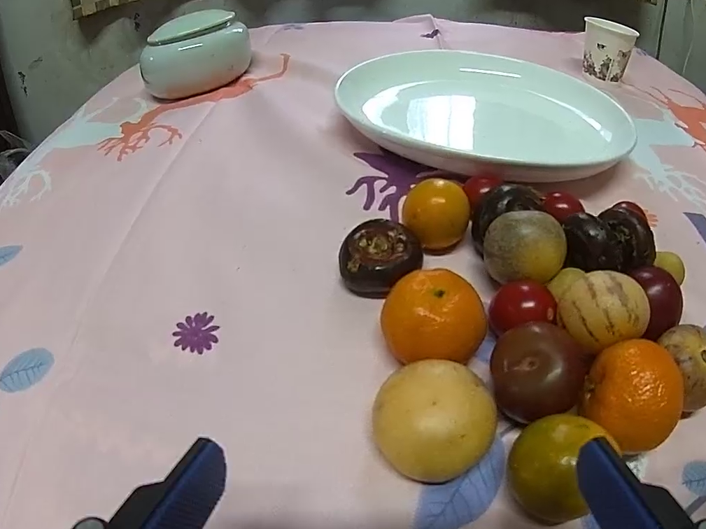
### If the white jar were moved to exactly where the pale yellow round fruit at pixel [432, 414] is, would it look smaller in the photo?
No.

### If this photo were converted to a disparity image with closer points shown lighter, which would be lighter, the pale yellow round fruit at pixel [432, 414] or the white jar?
The pale yellow round fruit.

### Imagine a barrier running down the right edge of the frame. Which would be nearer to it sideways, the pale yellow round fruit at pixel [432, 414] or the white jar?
The pale yellow round fruit.

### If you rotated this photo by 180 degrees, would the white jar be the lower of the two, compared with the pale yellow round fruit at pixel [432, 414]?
Yes.

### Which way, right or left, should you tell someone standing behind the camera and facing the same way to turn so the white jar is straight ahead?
Left.

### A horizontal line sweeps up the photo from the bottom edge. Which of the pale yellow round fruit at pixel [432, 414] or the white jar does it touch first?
The pale yellow round fruit.

